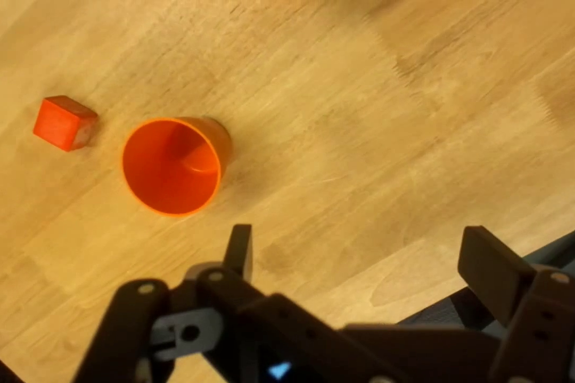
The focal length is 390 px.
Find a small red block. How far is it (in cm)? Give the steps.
Pixel: (57, 127)
Opposite edges: (53, 145), (76, 102)
Span in the image = √((76 − 53)² + (145 − 102)²) = 49 px
True span ≈ 4.5 cm
Distance from the camera = focal length × true span / span in the image = 390 × 4.5 / 49 = 35.8 cm
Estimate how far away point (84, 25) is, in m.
0.346
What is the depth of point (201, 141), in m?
0.373
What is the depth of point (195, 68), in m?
0.350
